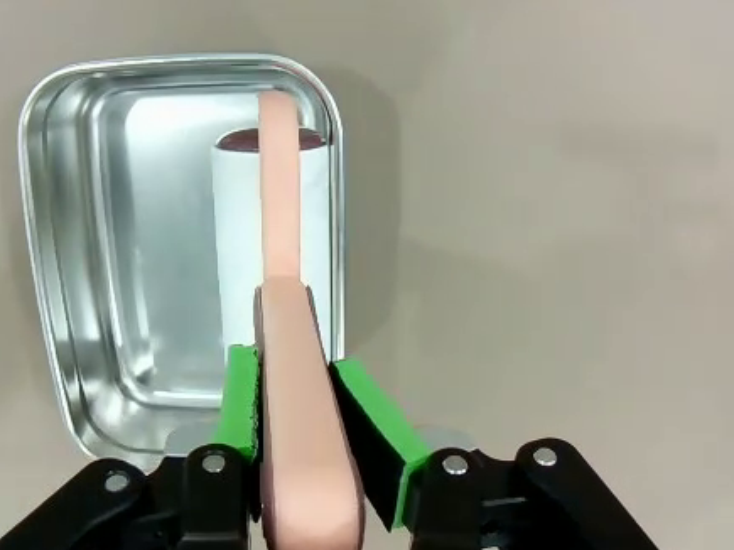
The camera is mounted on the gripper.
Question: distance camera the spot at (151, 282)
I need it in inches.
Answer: 11.4 inches

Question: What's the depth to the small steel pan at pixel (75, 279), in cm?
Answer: 25.9 centimeters

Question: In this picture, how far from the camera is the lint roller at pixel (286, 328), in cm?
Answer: 15.4 centimeters

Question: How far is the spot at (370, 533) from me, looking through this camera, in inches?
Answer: 13.8 inches

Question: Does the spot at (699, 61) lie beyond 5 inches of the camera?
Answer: yep

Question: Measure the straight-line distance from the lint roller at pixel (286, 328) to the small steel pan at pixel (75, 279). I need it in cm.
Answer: 15.5 centimeters

